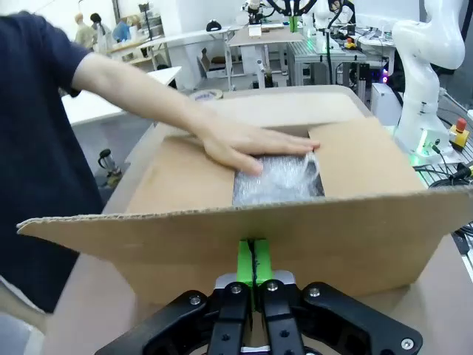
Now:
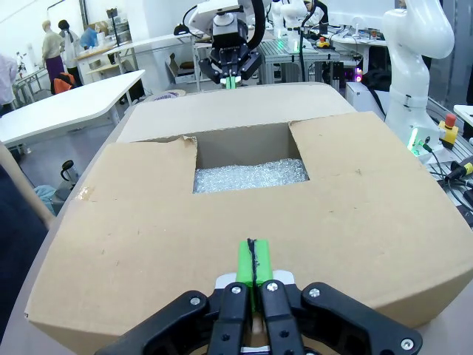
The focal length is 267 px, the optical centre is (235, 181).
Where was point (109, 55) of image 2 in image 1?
[141, 49]
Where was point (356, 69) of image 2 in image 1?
[383, 70]
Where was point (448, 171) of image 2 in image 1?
[454, 171]
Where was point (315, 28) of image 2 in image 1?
[344, 28]
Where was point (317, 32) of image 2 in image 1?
[345, 32]
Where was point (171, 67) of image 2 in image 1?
[203, 62]
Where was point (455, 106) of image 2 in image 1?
[469, 111]
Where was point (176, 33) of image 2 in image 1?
[208, 29]
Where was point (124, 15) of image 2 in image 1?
[156, 9]
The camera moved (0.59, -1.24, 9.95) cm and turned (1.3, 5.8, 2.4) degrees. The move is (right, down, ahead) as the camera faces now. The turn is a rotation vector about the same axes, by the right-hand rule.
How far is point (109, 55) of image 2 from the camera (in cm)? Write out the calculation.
Match in image 1: (141, 49)
Lens distortion: too large to triangulate
Depth by eye: about 324.8 cm
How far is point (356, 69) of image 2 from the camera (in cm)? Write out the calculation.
Match in image 1: (383, 70)
Lens distortion: too large to triangulate
Depth by eye: about 217.2 cm
